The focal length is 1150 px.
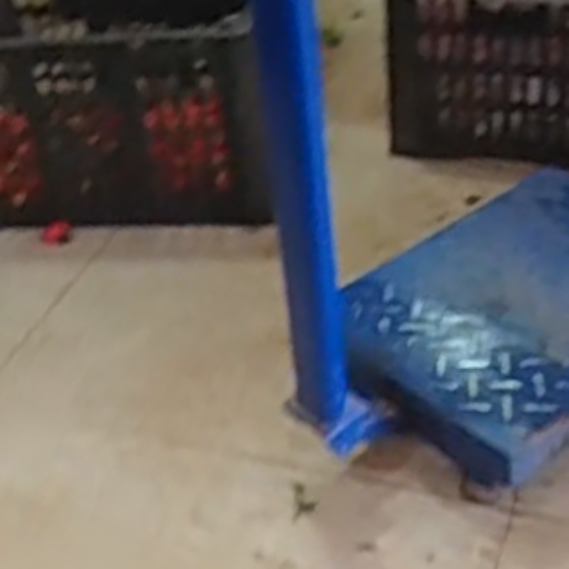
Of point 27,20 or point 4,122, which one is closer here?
point 4,122

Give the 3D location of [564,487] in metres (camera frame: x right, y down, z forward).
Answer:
(0.263, 0.191, 1.101)

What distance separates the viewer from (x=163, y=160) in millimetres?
1460

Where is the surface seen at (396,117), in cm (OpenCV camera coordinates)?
(15.1, -22.6, 154.4)

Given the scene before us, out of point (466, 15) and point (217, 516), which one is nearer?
point (217, 516)

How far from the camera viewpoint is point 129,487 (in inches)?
45.31

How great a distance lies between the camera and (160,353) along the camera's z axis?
1.302 m

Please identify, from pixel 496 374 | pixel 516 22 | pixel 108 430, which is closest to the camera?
pixel 496 374

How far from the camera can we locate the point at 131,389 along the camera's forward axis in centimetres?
125.9

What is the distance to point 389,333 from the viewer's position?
1.167 metres

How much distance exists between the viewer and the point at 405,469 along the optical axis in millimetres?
1126

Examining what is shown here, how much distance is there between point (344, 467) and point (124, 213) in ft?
1.874

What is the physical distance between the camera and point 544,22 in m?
1.407

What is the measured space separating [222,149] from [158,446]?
43.6 cm

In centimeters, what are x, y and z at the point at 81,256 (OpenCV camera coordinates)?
(-26.2, -3.6, 146.9)

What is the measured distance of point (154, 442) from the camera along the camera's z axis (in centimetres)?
119.4

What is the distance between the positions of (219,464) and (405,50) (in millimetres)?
632

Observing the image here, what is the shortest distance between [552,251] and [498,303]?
110 millimetres

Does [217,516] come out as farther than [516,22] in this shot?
No

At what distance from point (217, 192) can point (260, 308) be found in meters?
0.220

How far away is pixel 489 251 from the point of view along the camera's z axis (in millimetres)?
1267

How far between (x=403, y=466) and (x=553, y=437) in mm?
159

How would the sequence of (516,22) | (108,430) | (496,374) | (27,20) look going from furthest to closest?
(27,20) → (516,22) → (108,430) → (496,374)
